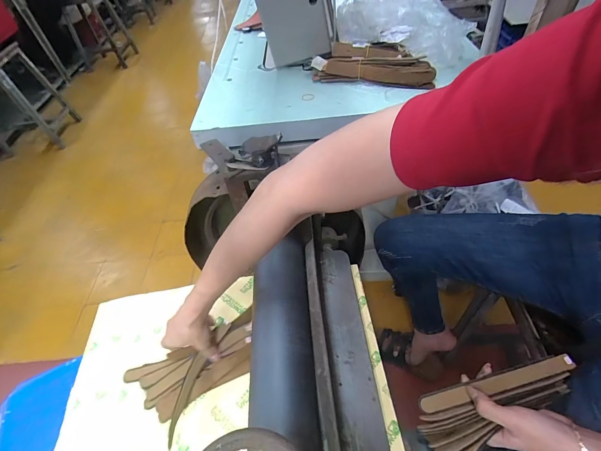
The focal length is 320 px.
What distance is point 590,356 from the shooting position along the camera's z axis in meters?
0.401

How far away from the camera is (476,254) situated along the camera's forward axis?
0.530 meters

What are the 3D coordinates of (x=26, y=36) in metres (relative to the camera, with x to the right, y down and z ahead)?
(-1.782, -1.233, 2.067)

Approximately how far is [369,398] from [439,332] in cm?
50.3

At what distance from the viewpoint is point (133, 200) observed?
62.77 inches

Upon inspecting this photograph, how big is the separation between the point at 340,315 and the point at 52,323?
3.715 ft

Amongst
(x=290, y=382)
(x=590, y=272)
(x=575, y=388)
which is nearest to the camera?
(x=290, y=382)

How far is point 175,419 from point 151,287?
2.761 feet

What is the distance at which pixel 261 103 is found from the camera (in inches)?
22.08

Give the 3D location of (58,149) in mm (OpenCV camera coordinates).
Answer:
(-1574, -497, 2070)

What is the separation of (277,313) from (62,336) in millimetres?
1081

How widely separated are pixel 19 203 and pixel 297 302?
2191 millimetres

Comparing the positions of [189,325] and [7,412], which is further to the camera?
[7,412]

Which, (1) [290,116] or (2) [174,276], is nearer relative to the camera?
(1) [290,116]

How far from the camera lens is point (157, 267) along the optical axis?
126.5 centimetres

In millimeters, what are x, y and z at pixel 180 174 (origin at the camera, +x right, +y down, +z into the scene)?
(-595, -255, 1574)

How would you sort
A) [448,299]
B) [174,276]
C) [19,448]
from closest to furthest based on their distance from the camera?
[19,448], [448,299], [174,276]

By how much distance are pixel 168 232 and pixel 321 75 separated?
0.997 m

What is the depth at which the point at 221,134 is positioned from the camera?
52.3 cm

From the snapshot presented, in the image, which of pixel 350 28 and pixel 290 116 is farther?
pixel 350 28

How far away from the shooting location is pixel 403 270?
66.2 cm

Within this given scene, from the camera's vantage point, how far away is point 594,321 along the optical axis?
0.416 m

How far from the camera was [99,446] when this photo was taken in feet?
1.601
